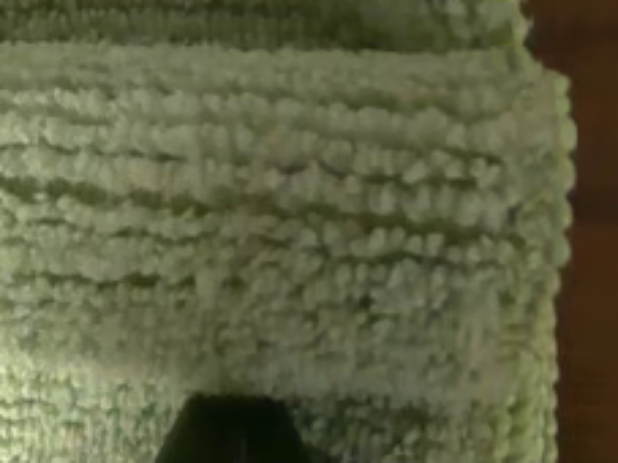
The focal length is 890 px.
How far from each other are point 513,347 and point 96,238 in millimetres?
39

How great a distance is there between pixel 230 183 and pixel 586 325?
4.2 cm

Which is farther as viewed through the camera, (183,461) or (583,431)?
(583,431)

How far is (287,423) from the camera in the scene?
0.088 metres

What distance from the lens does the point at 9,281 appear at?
0.084 m

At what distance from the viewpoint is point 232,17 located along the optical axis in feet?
0.290

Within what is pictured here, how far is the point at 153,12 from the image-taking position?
0.291ft

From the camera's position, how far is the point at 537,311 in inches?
3.30

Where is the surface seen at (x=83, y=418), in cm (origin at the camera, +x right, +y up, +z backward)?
(-2.4, -1.9, -9.3)

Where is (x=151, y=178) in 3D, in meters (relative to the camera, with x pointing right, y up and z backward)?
(-0.014, 0.005, -0.079)

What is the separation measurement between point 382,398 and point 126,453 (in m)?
0.028

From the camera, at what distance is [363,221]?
7.9cm

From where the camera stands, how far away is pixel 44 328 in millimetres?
86

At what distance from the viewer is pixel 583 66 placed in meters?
0.090

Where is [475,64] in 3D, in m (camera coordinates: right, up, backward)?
(0.015, 0.015, -0.080)

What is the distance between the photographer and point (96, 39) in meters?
0.090

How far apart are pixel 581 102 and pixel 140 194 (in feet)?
0.147

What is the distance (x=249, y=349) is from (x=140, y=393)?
0.047 ft
